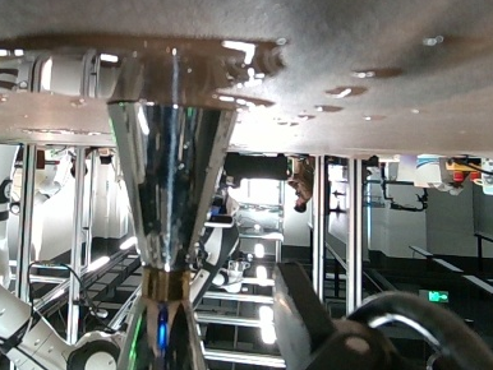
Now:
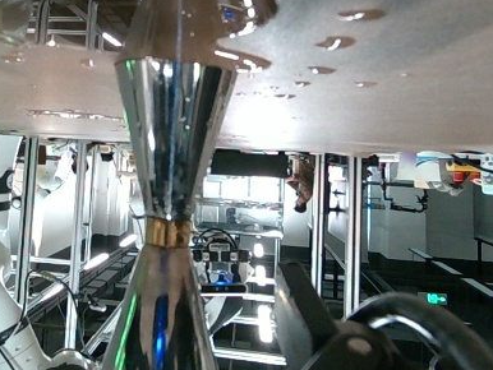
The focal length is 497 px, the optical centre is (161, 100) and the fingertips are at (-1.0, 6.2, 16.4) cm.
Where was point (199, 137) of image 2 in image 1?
[198, 183]
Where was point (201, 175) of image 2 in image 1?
[200, 222]
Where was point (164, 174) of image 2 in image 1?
[161, 224]
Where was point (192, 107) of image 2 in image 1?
[190, 153]
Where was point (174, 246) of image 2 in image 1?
[173, 298]
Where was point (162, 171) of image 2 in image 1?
[160, 221]
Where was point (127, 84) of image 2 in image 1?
[120, 126]
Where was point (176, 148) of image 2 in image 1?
[174, 197]
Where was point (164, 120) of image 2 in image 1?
[160, 167]
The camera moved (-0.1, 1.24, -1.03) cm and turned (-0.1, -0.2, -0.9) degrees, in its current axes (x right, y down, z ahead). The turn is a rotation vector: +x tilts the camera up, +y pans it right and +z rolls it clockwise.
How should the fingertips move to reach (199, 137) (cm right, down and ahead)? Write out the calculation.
Same point in image 1: (198, 183)
Lens distortion: small
With the camera's turn undone = (198, 183) rotated by (0.1, 0.2, 0.9) degrees = (198, 183)
Shift in y = 183 - 137 = 46 px
Pixels from centre = 183 - 100 = 83 px
Depth = (focal length × move down - pixels from centre × move ahead) / shift = (497 × 1.24 - 83 × (-1.03)) / 46 = (616.28 - (-85.49)) / 46 = 701.77 / 46 = 15.3 cm
Right of the camera = (x - centre x) × depth / focal length = (199 - 161) × 15.3 / 497 = 1.2 cm
Down from the camera = (y - centre y) × depth / focal length = (137 - 100) × 15.3 / 497 = 1.1 cm
From the fingertips = (right, down, depth) - fingertips = (1.2, 1.1, 15.3) - (-1.0, 6.2, 16.4) = (2.2, -5.1, -1.1) cm
Would closing now pinch that exact spot? no
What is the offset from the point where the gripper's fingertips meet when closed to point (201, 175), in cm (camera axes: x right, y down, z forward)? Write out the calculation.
Same point in image 1: (200, 222)
Lens distortion: small
With the camera's turn undone = (200, 222) rotated by (0.1, 0.2, 0.9) degrees = (200, 222)
Shift in y = 222 - 175 = 47 px
Pixels from centre = 222 - 100 = 122 px
Depth = (focal length × move down - pixels from centre × move ahead) / shift = (497 × 1.24 - 122 × (-1.03)) / 47 = (616.28 - (-125.66)) / 47 = 741.94 / 47 = 15.8 cm
Right of the camera = (x - centre x) × depth / focal length = (201 - 161) × 15.8 / 497 = 1.3 cm
Down from the camera = (y - centre y) × depth / focal length = (175 - 100) × 15.8 / 497 = 2.4 cm
From the fingertips = (right, down, depth) - fingertips = (1.3, 2.4, 15.8) - (-1.0, 6.2, 16.4) = (2.3, -3.8, -0.6) cm
Would closing now pinch that exact spot? no
